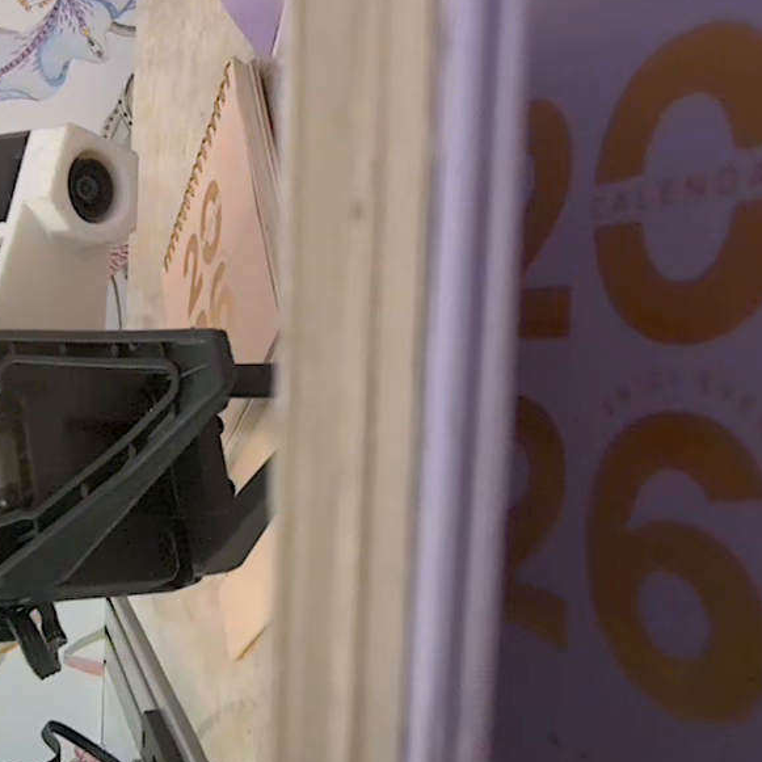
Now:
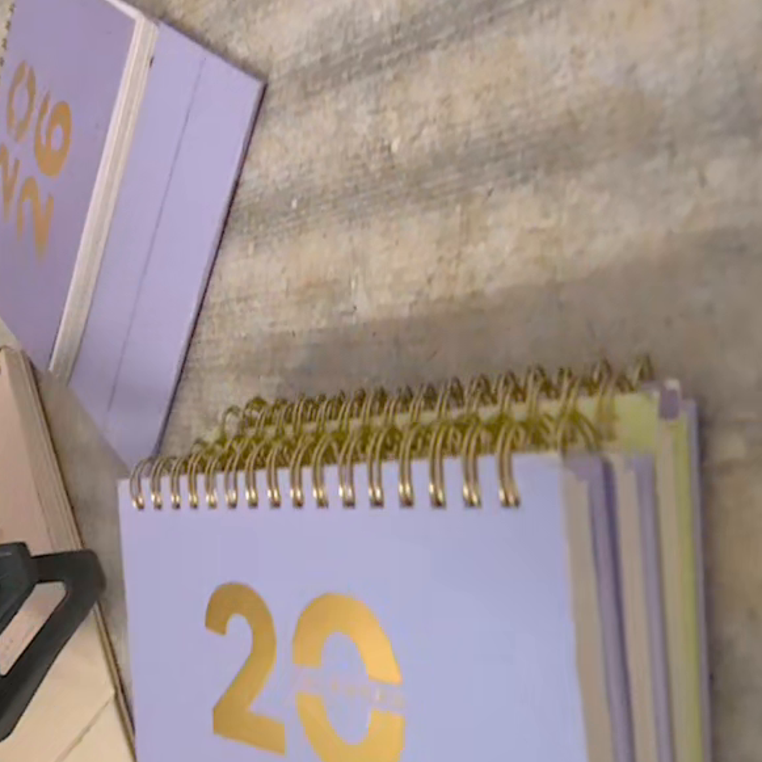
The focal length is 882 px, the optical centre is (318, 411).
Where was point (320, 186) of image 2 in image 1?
out of view
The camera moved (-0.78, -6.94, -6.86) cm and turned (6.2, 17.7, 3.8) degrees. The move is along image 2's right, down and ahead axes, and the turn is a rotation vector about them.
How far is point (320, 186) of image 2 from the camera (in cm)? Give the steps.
In image 1: out of view, so can't triangulate
Depth by eye ≈ 27.3 cm
